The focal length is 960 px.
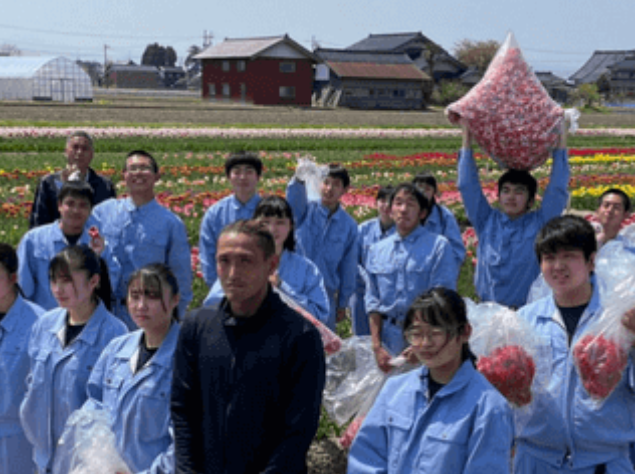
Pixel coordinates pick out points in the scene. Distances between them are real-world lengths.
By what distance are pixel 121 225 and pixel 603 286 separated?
12.3 feet

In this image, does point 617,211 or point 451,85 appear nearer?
point 617,211

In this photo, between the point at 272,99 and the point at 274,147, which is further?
the point at 272,99

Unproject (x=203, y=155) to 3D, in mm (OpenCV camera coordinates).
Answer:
(-3152, -2251, 27397)

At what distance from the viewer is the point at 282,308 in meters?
3.52

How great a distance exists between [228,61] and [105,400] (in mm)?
64811

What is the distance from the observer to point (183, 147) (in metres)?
29.4

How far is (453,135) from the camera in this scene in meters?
39.0

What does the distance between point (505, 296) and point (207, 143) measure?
82.3 ft

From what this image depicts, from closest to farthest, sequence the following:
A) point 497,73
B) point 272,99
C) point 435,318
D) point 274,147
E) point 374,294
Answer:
1. point 435,318
2. point 497,73
3. point 374,294
4. point 274,147
5. point 272,99

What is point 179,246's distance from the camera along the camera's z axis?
21.7ft

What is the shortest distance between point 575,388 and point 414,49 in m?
74.1

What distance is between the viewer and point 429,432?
132 inches

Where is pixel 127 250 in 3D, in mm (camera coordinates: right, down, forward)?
(-1262, 94, 6515)

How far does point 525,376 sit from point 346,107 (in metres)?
58.3

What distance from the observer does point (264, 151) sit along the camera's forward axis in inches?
1165

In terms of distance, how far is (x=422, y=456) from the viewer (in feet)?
11.0

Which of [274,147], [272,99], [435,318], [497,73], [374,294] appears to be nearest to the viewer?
[435,318]

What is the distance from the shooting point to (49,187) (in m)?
7.13

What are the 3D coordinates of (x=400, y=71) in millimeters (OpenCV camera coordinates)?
(5588, -10940, 64460)

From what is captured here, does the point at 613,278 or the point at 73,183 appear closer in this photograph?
the point at 613,278

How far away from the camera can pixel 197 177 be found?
20922 mm

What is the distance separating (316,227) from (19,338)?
3.32m
